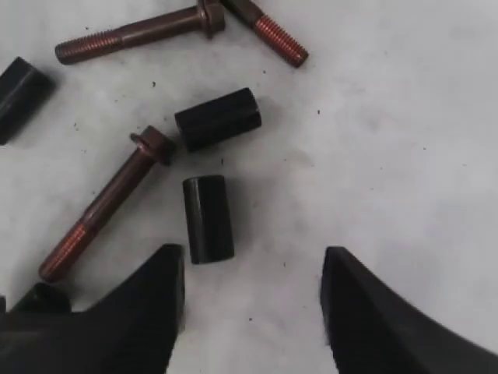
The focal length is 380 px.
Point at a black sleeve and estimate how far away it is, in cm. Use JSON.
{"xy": [208, 219], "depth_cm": 15.6}
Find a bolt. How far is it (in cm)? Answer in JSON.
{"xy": [105, 206], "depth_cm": 15.9}
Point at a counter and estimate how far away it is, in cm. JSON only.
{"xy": [389, 156], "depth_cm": 17.6}
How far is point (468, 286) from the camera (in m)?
0.169
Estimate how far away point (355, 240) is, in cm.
17.0
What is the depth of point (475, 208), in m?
0.173
